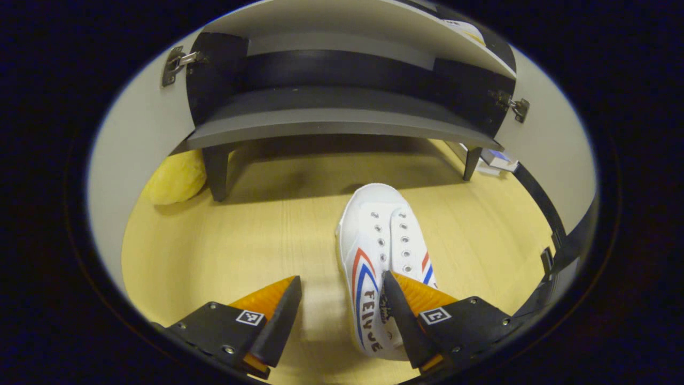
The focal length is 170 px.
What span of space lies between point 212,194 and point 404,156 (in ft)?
1.29

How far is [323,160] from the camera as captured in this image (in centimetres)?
32.2

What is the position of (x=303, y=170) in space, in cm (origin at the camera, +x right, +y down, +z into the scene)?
(-6.6, -4.9, 29.9)

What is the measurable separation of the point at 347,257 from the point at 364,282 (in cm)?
3.2

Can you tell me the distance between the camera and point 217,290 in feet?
0.47

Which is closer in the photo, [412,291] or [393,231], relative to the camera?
[412,291]

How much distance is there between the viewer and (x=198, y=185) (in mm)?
219

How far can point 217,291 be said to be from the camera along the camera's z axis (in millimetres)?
142

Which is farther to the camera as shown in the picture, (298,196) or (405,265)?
(298,196)

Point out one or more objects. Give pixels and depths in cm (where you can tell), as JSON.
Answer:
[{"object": "white canvas shoe", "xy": [382, 240], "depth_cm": 16.2}, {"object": "shoe cabinet", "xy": [331, 125]}]

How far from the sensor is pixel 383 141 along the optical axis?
39.4cm

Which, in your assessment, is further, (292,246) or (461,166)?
(461,166)

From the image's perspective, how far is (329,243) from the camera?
0.21 m

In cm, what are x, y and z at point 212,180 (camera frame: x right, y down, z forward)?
(-19.0, -2.5, 20.4)

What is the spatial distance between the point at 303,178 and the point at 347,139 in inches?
6.72

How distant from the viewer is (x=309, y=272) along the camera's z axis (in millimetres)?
183

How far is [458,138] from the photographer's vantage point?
19.9 centimetres

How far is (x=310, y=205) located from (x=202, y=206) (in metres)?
0.19
